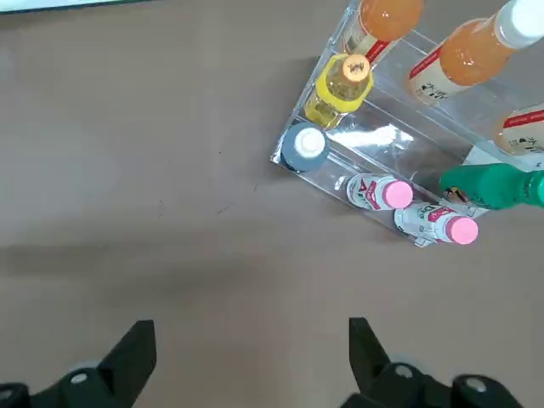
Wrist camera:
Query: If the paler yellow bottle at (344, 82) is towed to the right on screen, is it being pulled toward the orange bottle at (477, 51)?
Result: yes
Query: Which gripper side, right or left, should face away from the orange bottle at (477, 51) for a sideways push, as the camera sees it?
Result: left
